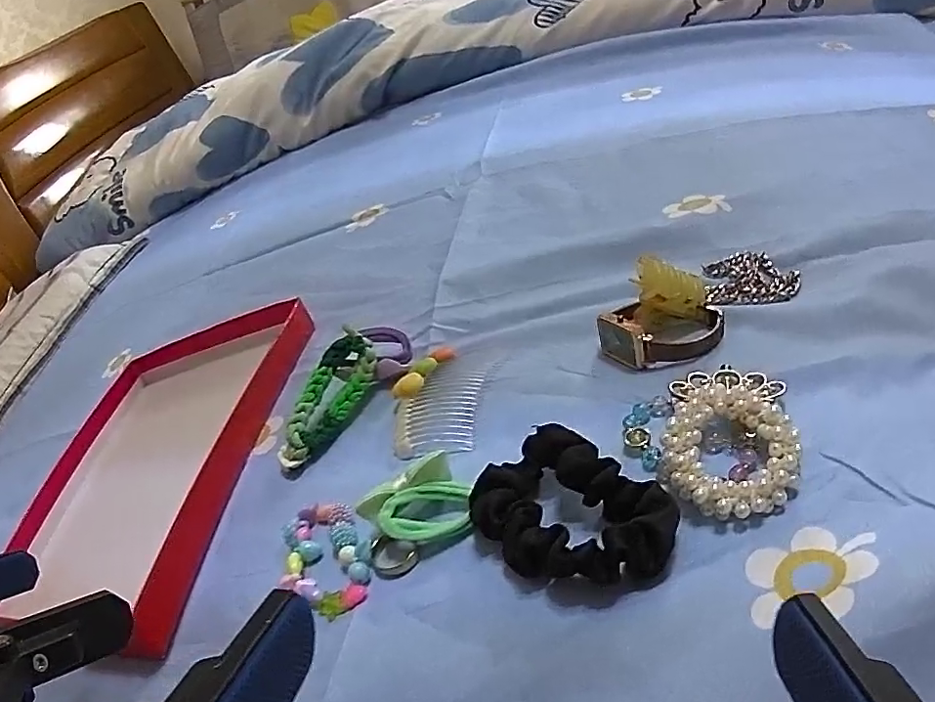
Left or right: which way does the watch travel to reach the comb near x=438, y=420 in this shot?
left
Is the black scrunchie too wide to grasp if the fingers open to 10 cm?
no
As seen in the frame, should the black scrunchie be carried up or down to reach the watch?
up
